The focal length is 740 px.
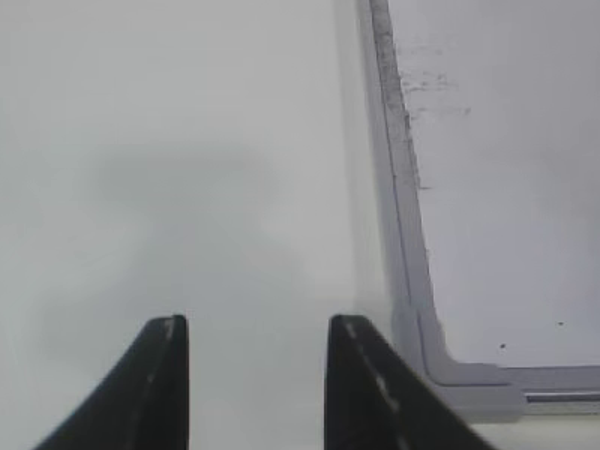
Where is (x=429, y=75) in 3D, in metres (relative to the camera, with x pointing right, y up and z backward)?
(0.073, 0.084, -0.418)

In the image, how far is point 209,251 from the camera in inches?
14.62

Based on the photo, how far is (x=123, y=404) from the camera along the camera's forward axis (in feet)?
0.292

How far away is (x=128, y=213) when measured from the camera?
38.7 centimetres

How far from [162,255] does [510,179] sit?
178 millimetres

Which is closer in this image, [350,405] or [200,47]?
[350,405]

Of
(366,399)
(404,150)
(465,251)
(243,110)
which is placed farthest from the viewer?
(243,110)

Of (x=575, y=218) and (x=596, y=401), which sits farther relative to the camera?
(x=575, y=218)

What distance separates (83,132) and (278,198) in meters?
0.127

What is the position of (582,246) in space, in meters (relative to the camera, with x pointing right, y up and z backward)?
(0.128, -0.009, -0.352)

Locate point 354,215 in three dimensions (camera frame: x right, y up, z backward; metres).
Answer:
(0.028, 0.005, -0.379)

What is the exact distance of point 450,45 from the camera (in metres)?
0.429

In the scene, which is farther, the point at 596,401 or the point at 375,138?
the point at 375,138

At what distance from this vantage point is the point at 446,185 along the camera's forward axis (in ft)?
1.230

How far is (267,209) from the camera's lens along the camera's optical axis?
38.4 cm

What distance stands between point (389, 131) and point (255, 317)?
125 mm

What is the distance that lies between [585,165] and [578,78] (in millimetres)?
60

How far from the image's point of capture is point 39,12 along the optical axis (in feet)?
1.595

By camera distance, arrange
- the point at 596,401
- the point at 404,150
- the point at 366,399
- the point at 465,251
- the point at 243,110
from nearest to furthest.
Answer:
the point at 366,399 < the point at 596,401 < the point at 465,251 < the point at 404,150 < the point at 243,110

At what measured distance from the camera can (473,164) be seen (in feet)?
1.251

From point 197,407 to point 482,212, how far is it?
16.3 centimetres

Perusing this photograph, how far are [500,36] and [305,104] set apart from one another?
0.389 feet

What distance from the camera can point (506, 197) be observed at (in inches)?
14.53
